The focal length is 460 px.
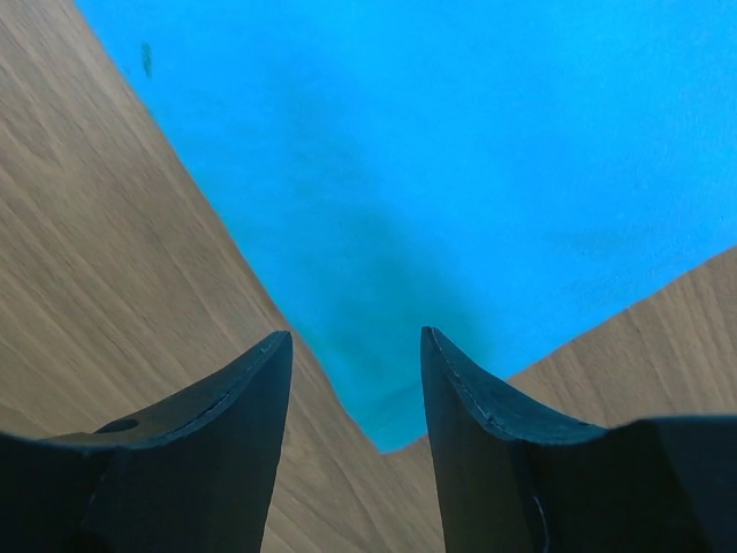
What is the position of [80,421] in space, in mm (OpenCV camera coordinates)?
(-131, 64, 203)

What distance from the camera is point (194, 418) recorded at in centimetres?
7.8

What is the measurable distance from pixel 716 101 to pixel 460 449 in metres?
0.175

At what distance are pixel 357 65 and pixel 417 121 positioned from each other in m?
0.029

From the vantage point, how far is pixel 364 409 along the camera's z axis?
20.8 centimetres

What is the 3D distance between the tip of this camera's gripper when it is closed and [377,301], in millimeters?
44

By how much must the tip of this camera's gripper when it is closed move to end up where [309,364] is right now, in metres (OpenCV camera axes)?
(-0.022, 0.018, 0.051)

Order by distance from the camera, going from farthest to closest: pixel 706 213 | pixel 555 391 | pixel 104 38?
pixel 555 391, pixel 706 213, pixel 104 38

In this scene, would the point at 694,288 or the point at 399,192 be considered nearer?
the point at 399,192

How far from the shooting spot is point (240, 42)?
0.514 ft

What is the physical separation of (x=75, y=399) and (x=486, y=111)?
0.211 m

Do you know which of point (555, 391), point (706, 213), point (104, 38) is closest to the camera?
point (104, 38)

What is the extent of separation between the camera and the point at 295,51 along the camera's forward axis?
0.521 feet

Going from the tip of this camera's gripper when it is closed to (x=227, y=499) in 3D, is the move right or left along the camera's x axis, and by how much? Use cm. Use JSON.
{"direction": "left", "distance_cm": 2.1}

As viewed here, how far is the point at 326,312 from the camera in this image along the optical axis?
19.2cm

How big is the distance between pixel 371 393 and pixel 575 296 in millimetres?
99

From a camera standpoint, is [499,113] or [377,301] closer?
[499,113]

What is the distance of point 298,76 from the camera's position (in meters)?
0.162

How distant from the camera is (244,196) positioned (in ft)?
0.572

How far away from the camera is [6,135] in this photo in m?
0.163

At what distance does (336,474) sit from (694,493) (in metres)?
0.210

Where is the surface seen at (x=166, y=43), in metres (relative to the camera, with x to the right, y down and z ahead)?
(-0.071, -0.082, 0.156)

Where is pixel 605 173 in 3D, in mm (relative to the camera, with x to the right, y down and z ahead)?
(93, -42, 178)

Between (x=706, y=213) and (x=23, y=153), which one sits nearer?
(x=23, y=153)

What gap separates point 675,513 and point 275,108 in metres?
0.165

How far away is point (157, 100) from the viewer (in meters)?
0.161

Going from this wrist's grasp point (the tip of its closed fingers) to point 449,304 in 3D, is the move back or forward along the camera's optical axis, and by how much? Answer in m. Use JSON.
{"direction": "forward", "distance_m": 0.044}
